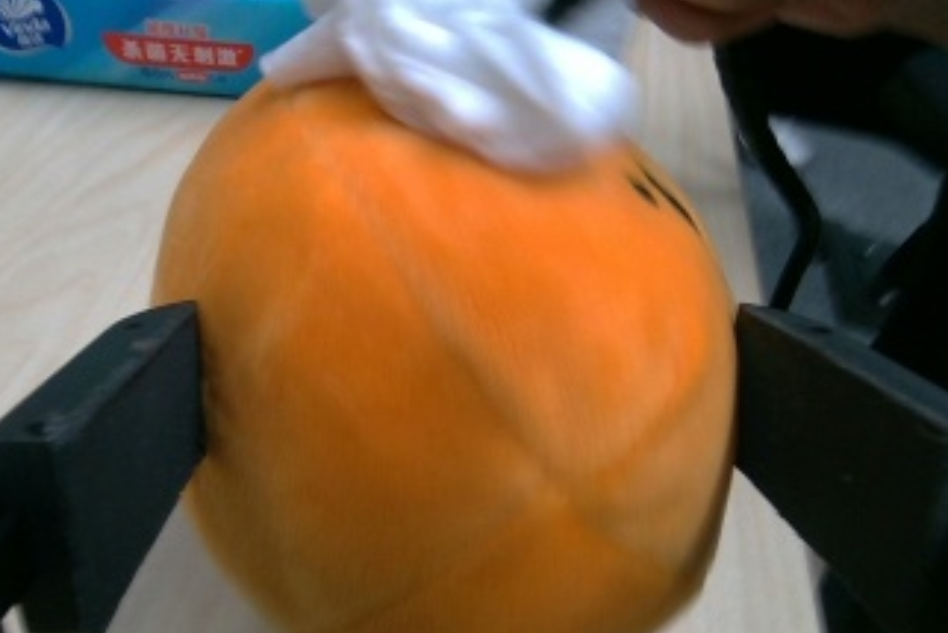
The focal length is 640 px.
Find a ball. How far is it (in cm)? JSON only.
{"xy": [446, 381], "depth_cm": 6.9}
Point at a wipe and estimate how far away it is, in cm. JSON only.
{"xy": [475, 57], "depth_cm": 8.6}
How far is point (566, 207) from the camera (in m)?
0.086
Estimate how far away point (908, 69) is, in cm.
29.1
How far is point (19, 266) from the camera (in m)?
0.211
